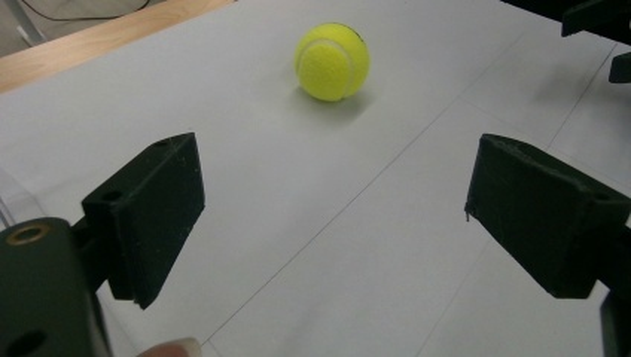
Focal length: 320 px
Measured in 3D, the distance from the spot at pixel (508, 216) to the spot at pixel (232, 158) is 0.21 meters.
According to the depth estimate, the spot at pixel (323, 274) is 0.21 meters from the camera.
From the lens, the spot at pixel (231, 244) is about 0.21 meters away.
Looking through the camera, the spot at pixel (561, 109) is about 0.33 meters away.
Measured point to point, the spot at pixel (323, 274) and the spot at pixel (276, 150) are 0.11 meters apart.
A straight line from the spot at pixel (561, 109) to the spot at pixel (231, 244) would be 0.35 meters long.
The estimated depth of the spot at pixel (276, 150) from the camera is 0.27 meters.
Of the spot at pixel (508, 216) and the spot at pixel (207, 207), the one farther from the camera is the spot at pixel (207, 207).
